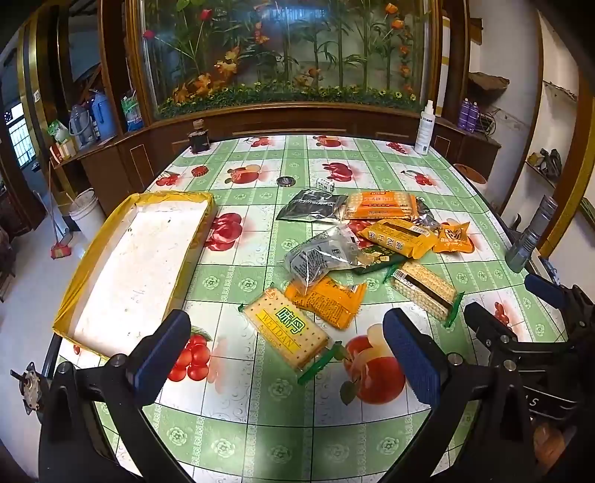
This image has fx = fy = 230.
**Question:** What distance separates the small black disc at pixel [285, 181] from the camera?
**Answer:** I'd say 43.9 centimetres.

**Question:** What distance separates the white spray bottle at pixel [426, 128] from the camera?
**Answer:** I'd say 50.6 centimetres.

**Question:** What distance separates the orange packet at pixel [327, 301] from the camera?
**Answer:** I'd say 23.0 centimetres.

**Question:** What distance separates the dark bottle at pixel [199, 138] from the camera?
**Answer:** I'd say 57.5 centimetres.

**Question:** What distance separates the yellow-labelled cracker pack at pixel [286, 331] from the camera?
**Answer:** I'd say 21.2 centimetres.

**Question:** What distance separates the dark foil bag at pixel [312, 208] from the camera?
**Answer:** I'd say 34.2 centimetres.

